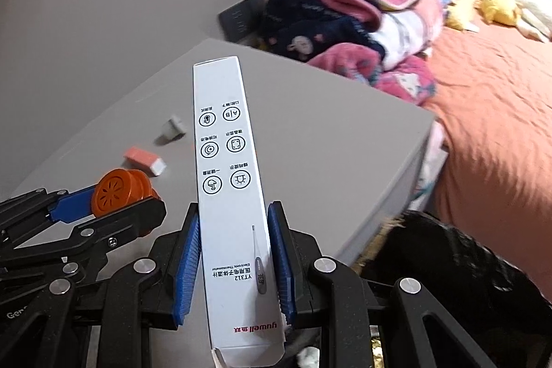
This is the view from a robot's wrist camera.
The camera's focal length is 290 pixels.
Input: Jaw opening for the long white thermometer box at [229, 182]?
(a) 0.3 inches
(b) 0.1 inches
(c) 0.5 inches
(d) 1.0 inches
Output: d
